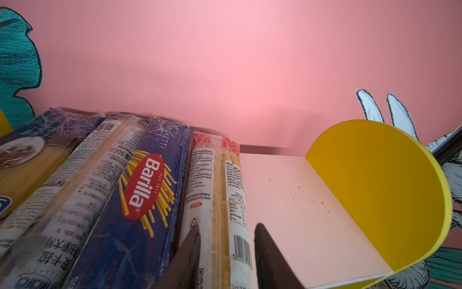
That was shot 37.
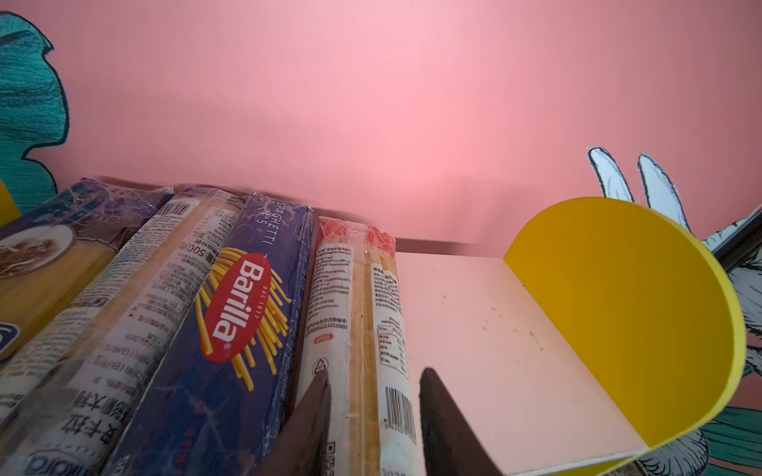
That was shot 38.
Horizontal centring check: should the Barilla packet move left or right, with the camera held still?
right

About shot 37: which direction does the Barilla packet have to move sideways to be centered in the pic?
right

